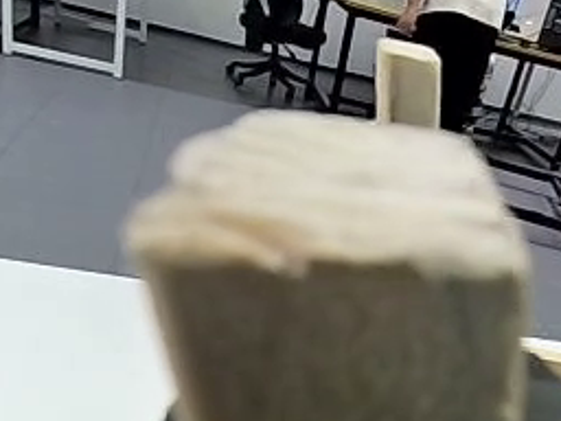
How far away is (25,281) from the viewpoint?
18.19 inches

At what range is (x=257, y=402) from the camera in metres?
0.052

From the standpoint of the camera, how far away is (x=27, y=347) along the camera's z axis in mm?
401

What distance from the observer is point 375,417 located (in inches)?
2.03

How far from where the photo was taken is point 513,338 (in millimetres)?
51
